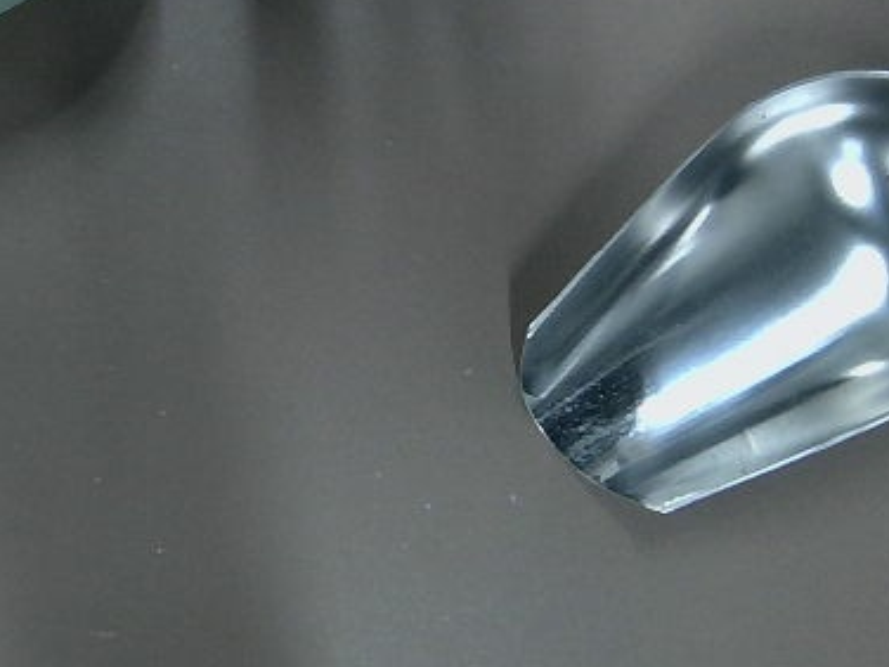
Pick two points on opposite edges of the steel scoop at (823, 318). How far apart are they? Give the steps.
Real span ≈ 9.7 cm
Edges: (737, 117), (870, 428)
Span in the image = √((870 - 737)² + (428 - 117)²) = 338 px
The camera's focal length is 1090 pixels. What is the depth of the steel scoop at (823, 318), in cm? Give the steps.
Depth = focal length × real span / span in the image = 1090 × 9.7 / 338 = 31.3 cm
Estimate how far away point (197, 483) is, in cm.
35.0
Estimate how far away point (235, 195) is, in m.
0.349
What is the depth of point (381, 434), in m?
0.347
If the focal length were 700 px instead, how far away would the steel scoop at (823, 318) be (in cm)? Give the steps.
Depth = focal length × real span / span in the image = 700 × 9.7 / 338 = 20.1 cm
